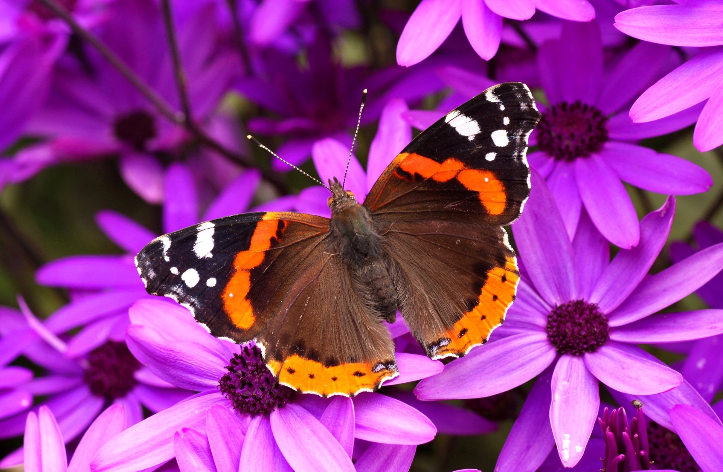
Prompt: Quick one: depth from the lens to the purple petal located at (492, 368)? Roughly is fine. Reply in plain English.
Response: 15 cm from the camera.

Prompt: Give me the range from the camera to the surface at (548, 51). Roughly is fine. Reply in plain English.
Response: Estimated at 17 cm.

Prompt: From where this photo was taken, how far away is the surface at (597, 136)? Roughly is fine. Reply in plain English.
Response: It's 17 cm away.

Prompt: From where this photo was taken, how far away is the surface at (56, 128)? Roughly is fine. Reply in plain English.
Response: Its depth is about 22 cm.

